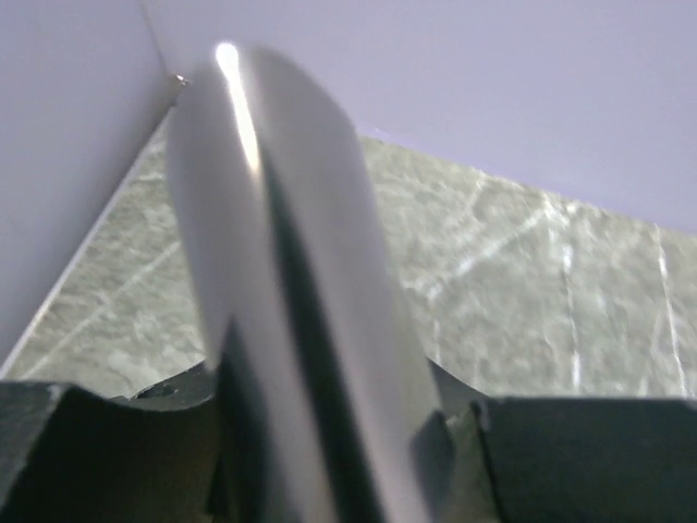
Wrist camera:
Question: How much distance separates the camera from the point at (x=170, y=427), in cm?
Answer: roughly 4.4 cm

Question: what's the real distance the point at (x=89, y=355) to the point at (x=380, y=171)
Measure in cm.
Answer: roughly 32.1 cm

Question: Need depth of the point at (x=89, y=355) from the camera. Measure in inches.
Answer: roughly 14.1 in

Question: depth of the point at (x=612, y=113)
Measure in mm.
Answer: roughly 365 mm

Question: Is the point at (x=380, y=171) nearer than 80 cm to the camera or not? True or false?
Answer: true

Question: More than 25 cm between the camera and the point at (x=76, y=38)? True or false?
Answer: true

